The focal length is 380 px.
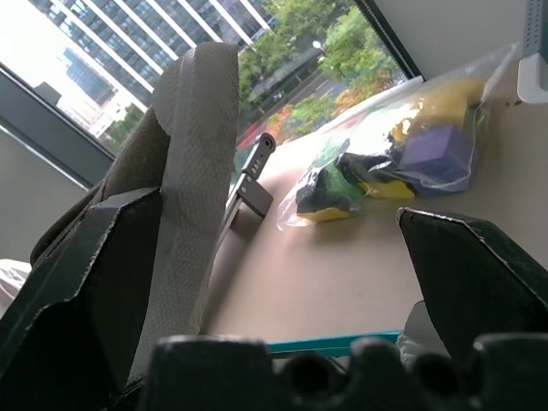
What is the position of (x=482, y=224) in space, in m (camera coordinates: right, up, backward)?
(0.041, -0.004, -0.077)

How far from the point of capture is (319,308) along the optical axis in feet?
1.37

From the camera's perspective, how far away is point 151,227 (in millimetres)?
90

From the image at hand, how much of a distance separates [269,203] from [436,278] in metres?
0.60

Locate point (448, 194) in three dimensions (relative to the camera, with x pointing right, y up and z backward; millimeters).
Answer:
(172, 11, -379)

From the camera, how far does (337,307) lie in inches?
15.72

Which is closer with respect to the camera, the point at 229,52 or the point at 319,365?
the point at 319,365

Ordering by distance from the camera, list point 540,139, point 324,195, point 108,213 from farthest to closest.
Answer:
point 324,195 > point 540,139 > point 108,213

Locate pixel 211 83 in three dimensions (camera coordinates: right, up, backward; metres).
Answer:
(-0.019, 0.037, -0.113)

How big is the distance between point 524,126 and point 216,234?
36.5cm

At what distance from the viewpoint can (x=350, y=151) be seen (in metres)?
0.47

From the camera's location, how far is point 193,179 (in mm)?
109

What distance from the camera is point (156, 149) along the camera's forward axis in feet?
0.38

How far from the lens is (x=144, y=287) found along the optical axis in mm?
83

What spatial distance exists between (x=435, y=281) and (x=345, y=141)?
1.404 ft

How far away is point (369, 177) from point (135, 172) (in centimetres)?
36.2

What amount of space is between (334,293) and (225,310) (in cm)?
20.2

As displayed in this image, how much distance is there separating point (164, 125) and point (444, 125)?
1.103ft

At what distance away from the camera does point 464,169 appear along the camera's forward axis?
0.36m

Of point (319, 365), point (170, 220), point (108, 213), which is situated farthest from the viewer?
point (170, 220)

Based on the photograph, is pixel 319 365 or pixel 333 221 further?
pixel 333 221

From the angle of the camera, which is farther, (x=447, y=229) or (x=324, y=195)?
(x=324, y=195)

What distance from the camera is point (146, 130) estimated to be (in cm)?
12.0
